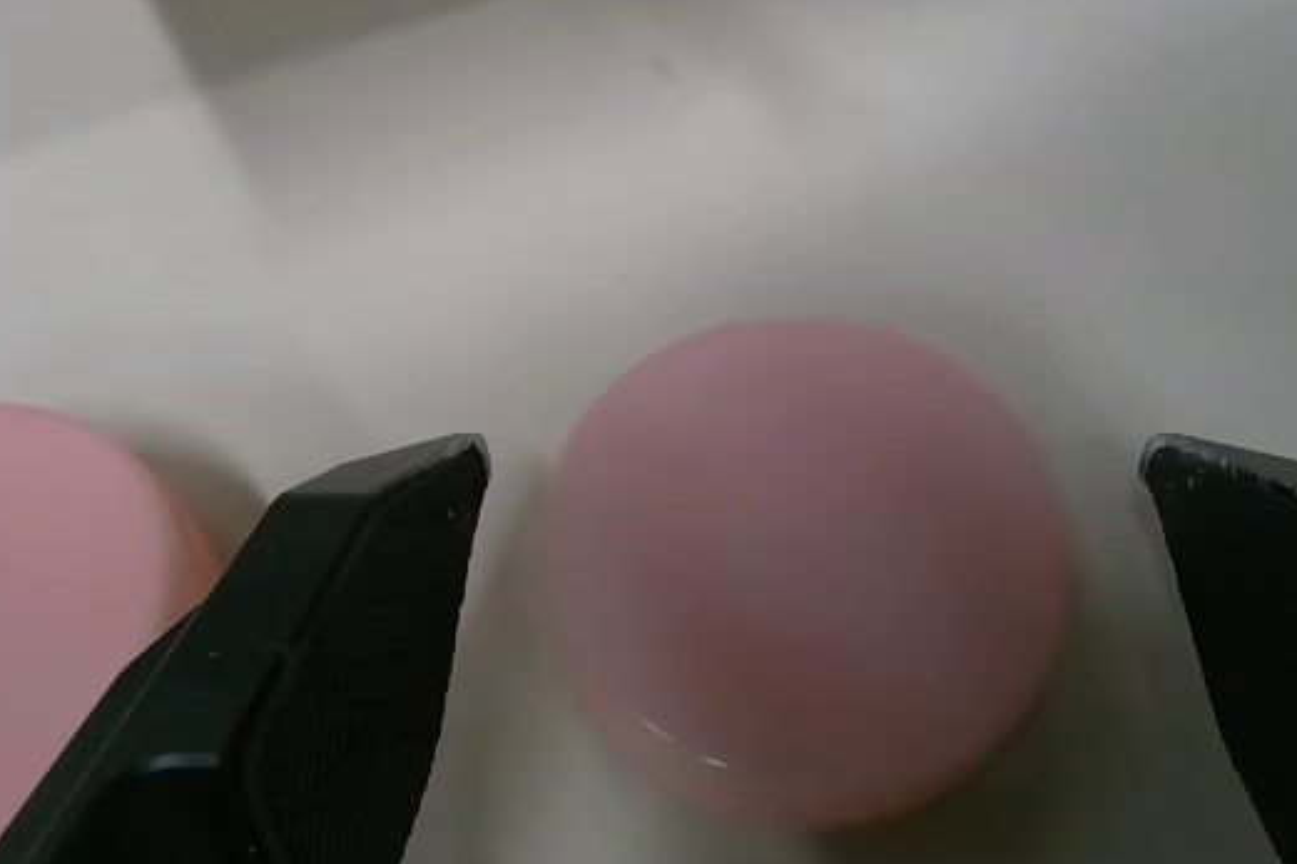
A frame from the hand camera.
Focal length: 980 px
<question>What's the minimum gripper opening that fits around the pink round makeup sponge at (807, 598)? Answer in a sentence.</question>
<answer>To grasp the pink round makeup sponge at (807, 598), the gripper must open about 0.050 m.</answer>
